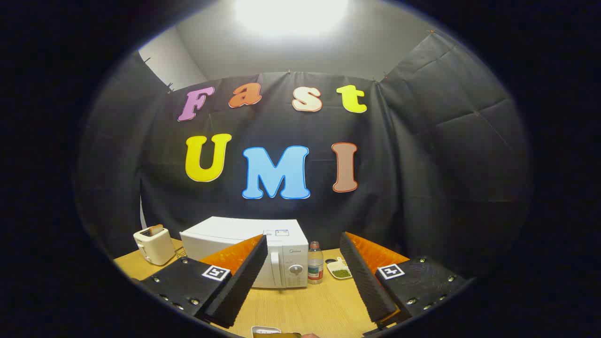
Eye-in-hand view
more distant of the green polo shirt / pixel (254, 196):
No green polo shirt visible
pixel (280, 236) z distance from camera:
416mm
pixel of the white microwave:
(282, 253)
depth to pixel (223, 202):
704mm
